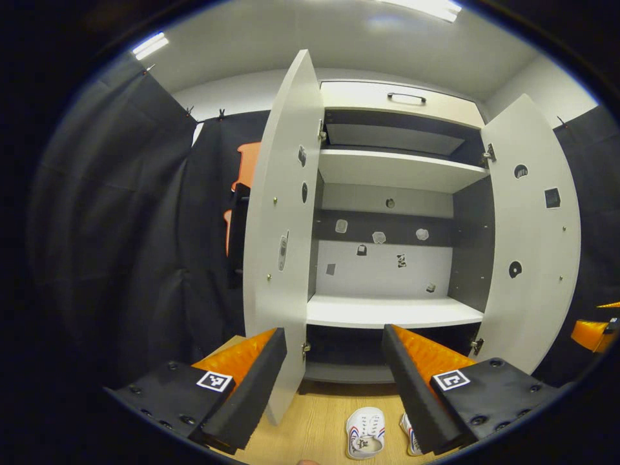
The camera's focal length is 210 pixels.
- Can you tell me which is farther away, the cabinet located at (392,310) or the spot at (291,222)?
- The cabinet located at (392,310) is the farther one.
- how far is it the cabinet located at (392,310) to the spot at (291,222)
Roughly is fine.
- Estimated: 389 millimeters.
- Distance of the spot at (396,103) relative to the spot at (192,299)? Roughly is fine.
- My estimate is 1205 millimeters.
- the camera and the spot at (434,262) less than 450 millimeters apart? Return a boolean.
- False
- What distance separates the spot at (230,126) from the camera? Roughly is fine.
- Maybe 992 millimeters.
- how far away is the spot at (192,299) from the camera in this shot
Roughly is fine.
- Estimated at 839 millimeters.
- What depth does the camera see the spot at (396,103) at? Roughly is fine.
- The camera is 453 millimeters from the spot at (396,103).
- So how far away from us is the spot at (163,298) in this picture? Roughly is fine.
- 710 millimeters from the camera.
